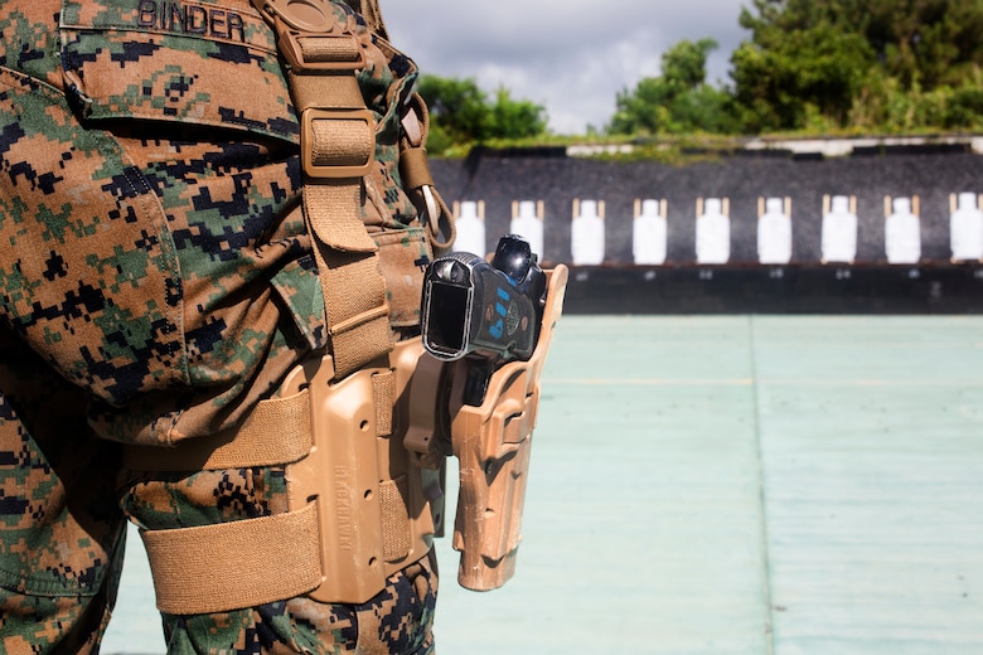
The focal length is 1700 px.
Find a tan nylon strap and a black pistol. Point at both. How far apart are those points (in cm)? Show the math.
Tan nylon strap: at (340, 203), depth ~ 104.7 cm
Black pistol: at (484, 310), depth ~ 103.5 cm
Gap in the image plane ~ 11.1 cm
Depth gap = 104.7 - 103.5 = 1.2 cm
Total distance = sqrt(gap in the image plane**2 + depth gap**2) = sqrt(11.1**2 + 1.2**2) = 11.2 cm
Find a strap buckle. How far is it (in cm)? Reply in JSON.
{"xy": [337, 142], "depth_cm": 103.0}
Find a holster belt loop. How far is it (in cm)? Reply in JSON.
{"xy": [235, 562], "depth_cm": 104.5}
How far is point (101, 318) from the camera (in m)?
0.999
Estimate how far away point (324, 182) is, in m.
1.039
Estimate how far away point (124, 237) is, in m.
0.985
